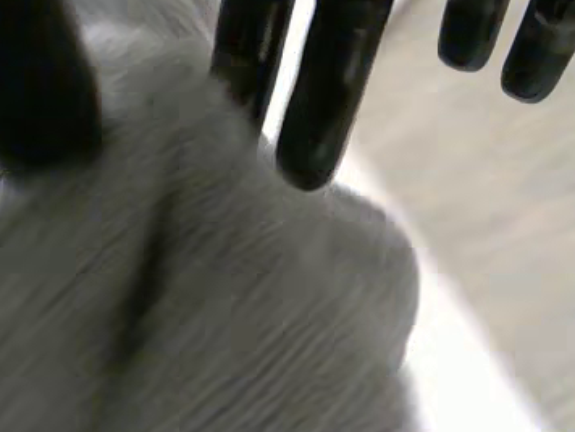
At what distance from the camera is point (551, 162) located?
71.4 centimetres

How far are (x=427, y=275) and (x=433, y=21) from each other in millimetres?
376

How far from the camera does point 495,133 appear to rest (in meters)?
0.778

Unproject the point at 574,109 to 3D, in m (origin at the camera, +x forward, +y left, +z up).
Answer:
(0.710, -0.316, 0.117)

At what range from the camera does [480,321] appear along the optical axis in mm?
726

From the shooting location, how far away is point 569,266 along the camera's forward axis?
0.669 m

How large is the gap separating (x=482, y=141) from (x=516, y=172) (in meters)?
0.067

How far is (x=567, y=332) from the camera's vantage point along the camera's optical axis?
652 mm

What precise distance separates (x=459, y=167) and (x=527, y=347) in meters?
0.240

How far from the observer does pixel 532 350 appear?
0.674 m

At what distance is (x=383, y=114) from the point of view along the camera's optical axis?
0.923 meters

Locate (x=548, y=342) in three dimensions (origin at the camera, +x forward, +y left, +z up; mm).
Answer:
(664, -273, -132)

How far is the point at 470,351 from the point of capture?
0.650 meters

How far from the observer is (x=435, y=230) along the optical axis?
2.643ft

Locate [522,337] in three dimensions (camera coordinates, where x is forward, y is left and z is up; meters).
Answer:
(0.686, -0.254, -0.131)
